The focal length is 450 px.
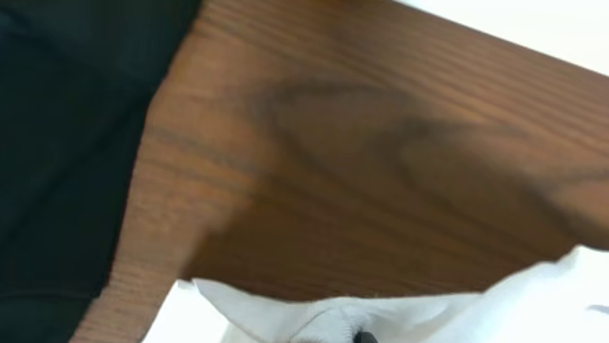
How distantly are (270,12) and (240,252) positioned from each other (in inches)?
6.08

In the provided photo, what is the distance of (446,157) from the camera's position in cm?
29.4

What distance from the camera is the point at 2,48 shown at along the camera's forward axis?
265 mm

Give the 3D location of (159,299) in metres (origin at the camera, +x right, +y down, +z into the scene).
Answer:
(-0.082, 0.074, 0.257)

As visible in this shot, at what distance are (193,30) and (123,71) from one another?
4.9 centimetres

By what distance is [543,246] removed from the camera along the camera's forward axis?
29.2 cm

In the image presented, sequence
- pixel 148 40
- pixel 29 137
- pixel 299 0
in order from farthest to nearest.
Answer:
pixel 299 0 → pixel 148 40 → pixel 29 137

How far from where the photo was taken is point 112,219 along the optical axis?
10.23 inches

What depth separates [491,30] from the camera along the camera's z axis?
311 mm

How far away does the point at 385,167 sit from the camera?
0.288 meters

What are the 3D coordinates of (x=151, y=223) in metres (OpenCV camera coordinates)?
(-0.088, 0.030, 0.264)

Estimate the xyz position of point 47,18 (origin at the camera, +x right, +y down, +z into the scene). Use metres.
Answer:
(-0.146, -0.087, 0.271)

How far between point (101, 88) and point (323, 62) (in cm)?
13.4

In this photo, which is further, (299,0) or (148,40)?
(299,0)

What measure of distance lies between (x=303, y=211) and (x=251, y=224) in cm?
3.3

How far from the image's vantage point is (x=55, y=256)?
0.821 ft

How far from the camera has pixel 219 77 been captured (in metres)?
0.285

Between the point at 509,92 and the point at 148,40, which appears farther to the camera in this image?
the point at 509,92

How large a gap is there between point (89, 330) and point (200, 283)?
63 millimetres

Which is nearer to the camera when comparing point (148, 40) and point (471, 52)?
point (148, 40)

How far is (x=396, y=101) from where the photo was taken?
0.297 metres

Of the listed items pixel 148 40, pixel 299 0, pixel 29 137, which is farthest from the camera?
pixel 299 0

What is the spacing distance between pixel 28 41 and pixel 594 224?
381 mm
